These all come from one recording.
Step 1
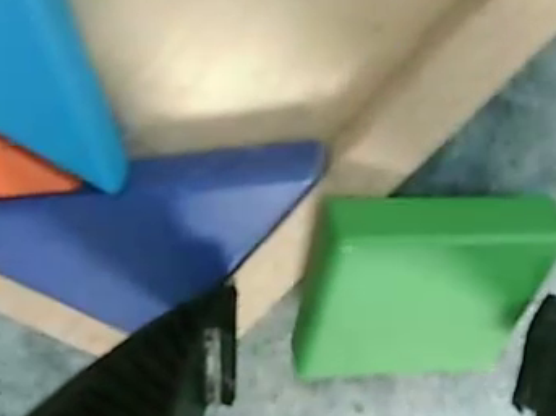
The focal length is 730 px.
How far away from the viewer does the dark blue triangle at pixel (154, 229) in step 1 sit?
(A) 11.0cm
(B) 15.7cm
(A)
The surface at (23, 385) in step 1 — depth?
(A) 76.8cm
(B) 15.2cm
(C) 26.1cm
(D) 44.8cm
(B)
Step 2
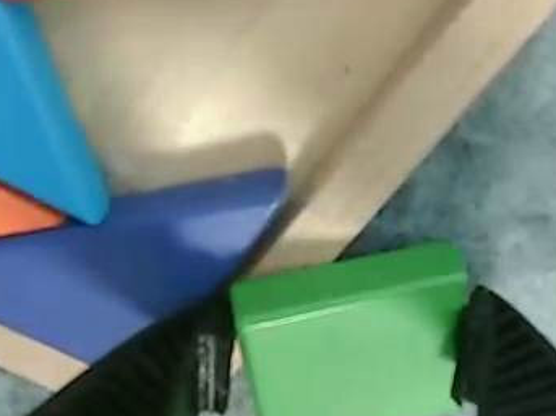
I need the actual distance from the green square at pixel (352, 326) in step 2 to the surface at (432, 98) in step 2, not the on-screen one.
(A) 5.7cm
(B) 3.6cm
(B)
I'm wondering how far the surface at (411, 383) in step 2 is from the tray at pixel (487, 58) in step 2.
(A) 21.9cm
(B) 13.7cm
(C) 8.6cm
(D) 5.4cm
(D)
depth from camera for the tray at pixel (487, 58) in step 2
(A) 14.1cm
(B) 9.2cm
(B)
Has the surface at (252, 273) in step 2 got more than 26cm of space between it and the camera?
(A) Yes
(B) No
(B)
